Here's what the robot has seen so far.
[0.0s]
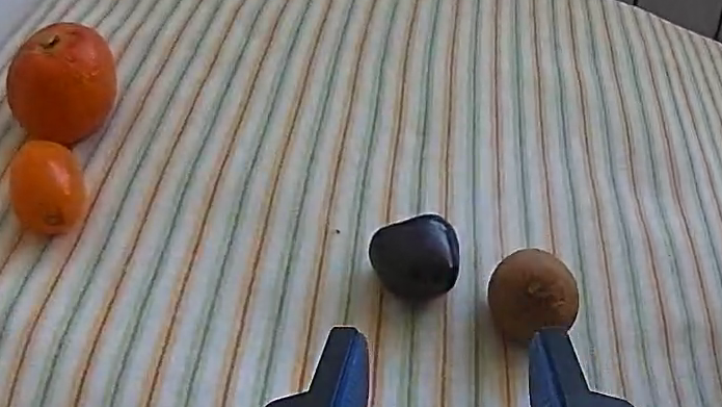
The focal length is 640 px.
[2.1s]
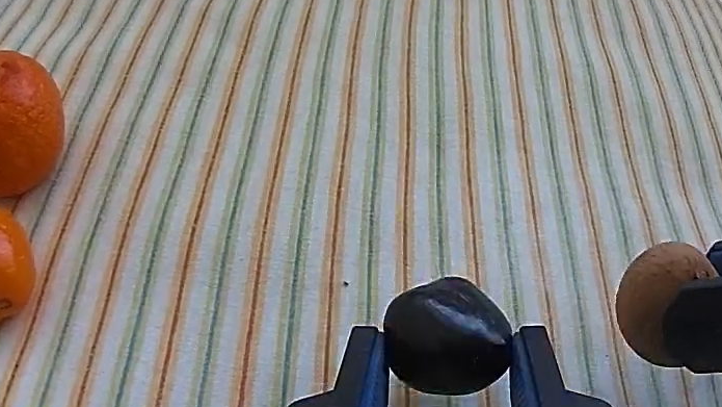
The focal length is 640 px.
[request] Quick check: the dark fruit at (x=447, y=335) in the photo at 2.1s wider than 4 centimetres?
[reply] No
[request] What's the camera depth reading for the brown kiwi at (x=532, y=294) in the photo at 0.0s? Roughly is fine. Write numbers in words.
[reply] Seventeen centimetres
